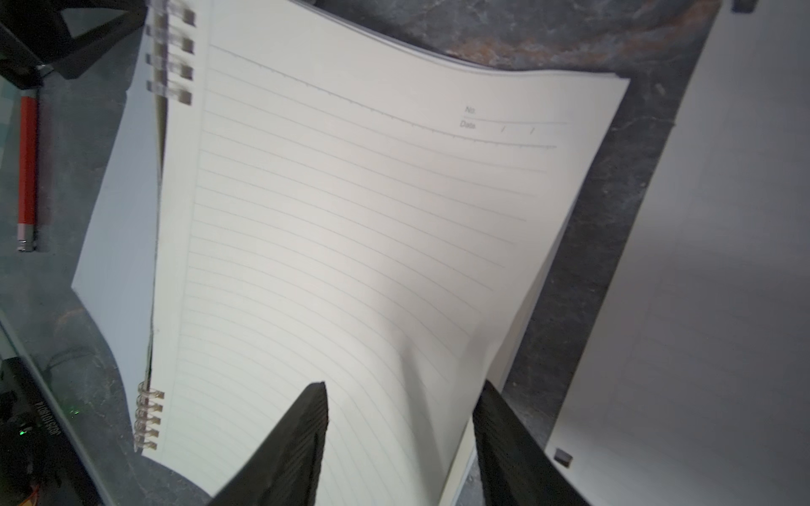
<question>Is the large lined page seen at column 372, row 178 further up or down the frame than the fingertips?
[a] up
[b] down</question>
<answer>[a]</answer>
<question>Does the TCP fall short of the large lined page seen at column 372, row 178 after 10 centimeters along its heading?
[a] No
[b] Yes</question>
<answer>[a]</answer>
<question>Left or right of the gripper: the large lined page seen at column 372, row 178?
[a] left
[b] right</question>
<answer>[a]</answer>
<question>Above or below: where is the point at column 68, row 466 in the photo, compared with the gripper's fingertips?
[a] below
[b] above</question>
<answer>[a]</answer>
